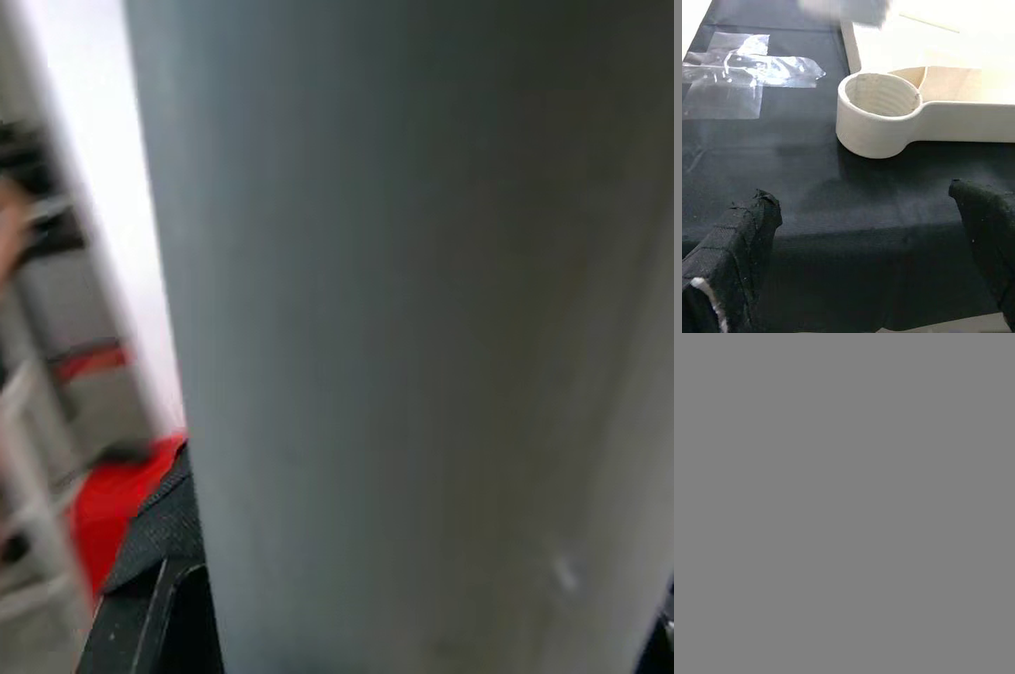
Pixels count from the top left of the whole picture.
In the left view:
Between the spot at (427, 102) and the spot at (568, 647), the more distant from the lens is the spot at (568, 647).
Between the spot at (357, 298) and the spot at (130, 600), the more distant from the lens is the spot at (130, 600).
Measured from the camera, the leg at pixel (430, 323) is 43 mm away.
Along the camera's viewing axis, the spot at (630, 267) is 42 mm out.
